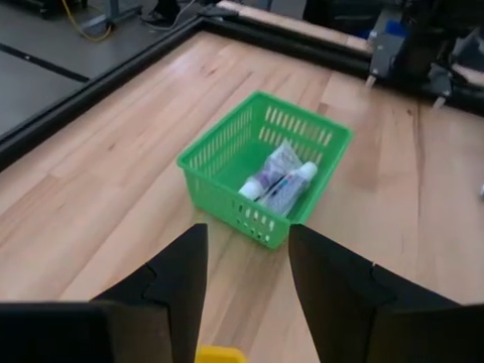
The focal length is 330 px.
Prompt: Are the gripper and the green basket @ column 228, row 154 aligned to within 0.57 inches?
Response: no

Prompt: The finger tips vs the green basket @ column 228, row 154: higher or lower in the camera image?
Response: lower

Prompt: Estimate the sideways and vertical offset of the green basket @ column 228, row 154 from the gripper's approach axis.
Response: left 0.1 inches; down 1.2 inches

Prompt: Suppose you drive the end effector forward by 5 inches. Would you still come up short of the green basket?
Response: yes

